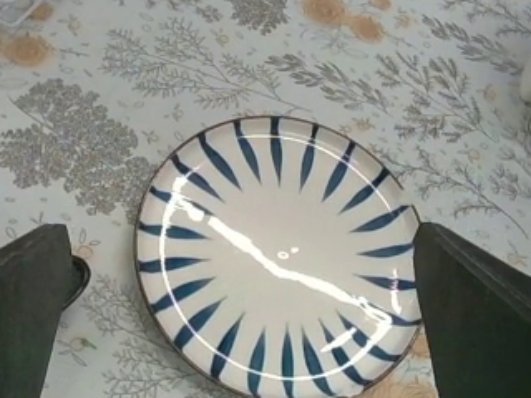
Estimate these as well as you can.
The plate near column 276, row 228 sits 304 millimetres from the gripper's fingertips.
